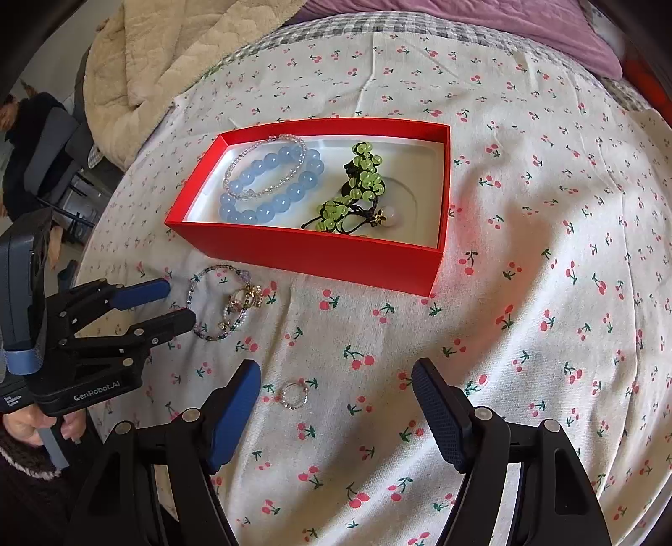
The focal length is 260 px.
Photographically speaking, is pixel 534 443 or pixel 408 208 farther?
pixel 408 208

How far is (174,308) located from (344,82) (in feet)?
1.00

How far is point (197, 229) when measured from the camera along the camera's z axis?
0.473 ft

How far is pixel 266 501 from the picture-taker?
12.7cm

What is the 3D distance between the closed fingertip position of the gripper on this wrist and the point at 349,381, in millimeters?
25

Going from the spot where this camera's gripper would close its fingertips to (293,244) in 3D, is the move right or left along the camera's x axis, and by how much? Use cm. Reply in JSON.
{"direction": "left", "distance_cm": 2.4}

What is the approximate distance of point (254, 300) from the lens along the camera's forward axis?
0.587 ft

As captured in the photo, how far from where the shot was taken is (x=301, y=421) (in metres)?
0.14

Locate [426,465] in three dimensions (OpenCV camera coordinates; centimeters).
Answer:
(5.0, 9.5, 11.7)

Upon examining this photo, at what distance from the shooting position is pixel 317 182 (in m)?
0.15

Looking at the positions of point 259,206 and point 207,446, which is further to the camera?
point 259,206

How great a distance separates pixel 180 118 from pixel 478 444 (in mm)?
585

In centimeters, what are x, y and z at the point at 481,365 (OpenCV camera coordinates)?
(7.4, 3.6, 11.5)

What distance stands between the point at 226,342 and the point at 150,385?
0.09 m

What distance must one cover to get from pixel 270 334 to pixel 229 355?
3.5 cm

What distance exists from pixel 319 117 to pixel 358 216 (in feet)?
0.55

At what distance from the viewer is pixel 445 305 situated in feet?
0.47

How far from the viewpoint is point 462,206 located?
0.536ft

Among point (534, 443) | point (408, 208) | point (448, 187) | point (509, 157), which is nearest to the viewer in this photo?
point (534, 443)

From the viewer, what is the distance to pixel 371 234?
13.2cm

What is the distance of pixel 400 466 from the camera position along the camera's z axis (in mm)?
112

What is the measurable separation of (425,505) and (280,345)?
13.6 cm

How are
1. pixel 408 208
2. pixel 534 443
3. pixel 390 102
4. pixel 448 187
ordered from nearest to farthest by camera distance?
pixel 534 443 → pixel 448 187 → pixel 408 208 → pixel 390 102

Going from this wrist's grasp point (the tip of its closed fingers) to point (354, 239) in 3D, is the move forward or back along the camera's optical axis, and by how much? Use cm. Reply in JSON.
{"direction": "back", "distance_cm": 2.0}

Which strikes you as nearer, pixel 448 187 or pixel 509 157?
pixel 448 187

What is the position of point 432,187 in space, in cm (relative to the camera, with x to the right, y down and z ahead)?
(5.3, -6.1, 13.0)

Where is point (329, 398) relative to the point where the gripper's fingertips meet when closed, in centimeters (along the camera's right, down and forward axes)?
(-0.6, 2.5, 1.8)
